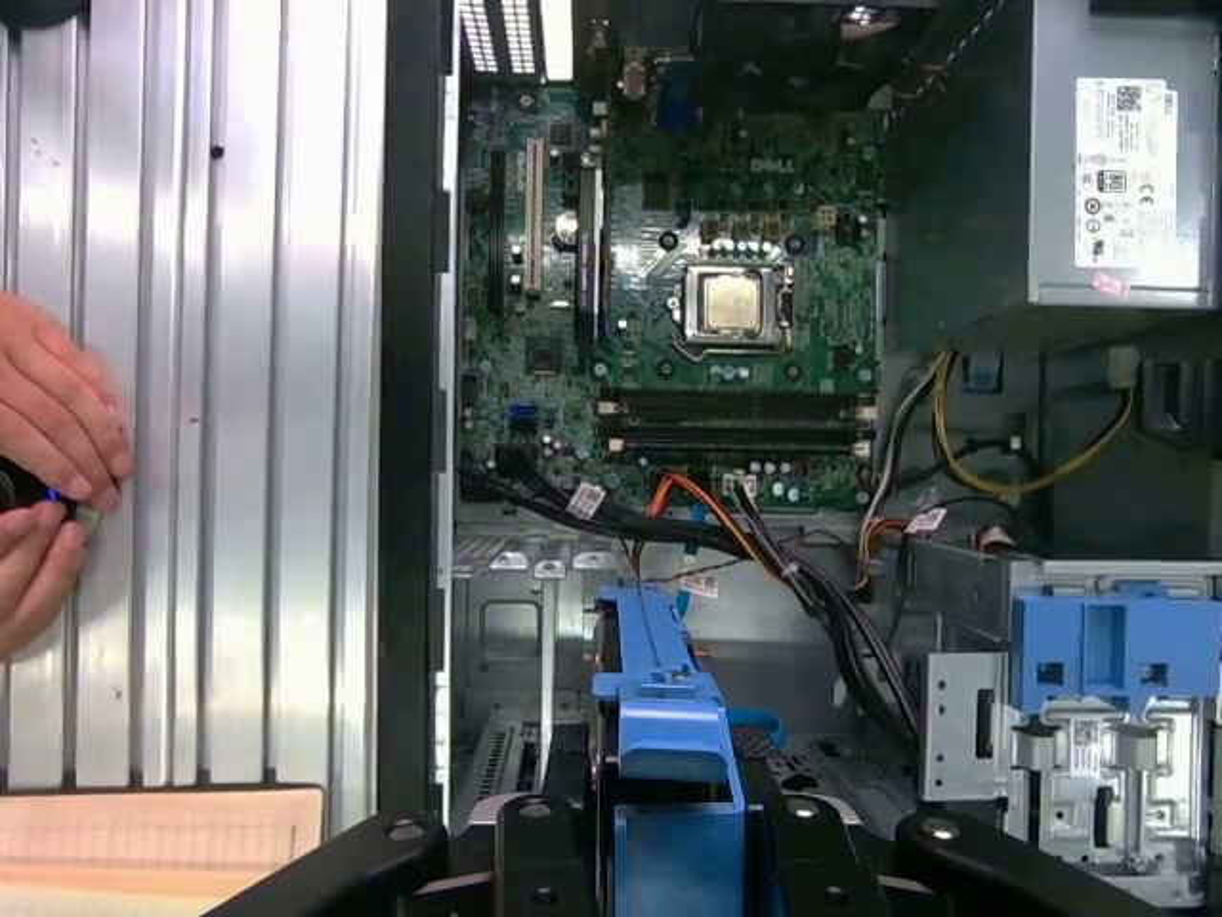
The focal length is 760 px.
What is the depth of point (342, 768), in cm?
46.0
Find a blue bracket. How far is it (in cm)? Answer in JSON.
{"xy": [680, 854], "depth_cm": 11.8}
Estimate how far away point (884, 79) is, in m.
0.371
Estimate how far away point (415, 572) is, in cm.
28.5
